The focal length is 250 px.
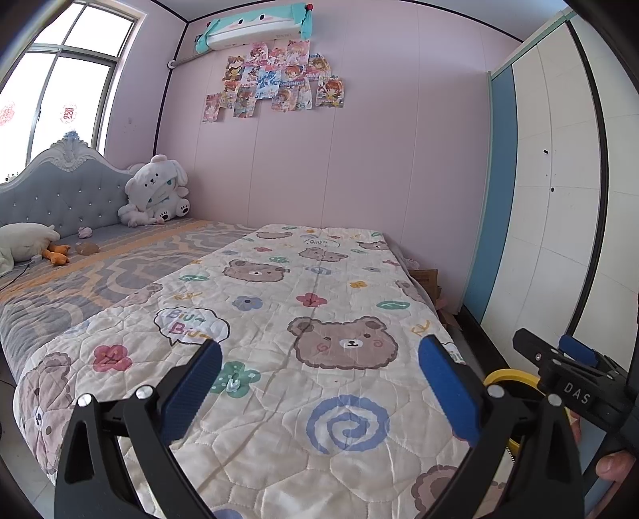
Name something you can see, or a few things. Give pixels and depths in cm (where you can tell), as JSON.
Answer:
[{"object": "white duck plush", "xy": [24, 244]}, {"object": "white plush dog", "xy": [158, 192], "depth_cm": 164.4}, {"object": "crumpled pink scrap", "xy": [85, 232]}, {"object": "headboard", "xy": [60, 188]}, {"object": "bear-print quilt", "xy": [320, 319], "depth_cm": 57.7}]

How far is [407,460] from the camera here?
0.223 metres

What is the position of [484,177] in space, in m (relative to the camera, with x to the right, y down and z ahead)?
(1.250, -0.717, 1.453)

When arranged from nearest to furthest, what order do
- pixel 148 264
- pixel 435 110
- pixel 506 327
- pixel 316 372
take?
pixel 316 372 → pixel 148 264 → pixel 506 327 → pixel 435 110

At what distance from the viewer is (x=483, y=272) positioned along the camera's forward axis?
4.822ft

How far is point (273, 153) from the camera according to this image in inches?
67.61

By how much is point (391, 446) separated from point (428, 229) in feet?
5.512

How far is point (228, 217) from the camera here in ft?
6.359

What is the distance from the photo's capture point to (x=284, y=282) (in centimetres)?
78.4

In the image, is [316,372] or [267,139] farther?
[267,139]

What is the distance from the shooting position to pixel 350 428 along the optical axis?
0.921 feet

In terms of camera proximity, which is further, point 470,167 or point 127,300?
point 470,167

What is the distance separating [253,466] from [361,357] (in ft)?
0.956

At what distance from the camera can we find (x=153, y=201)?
65.02 inches

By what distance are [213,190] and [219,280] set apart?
1495 millimetres

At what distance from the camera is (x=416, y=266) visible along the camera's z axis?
1.559 m

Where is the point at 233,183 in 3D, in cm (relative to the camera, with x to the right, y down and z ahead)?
(-71.3, -72.7, 184.5)

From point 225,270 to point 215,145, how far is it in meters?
1.535
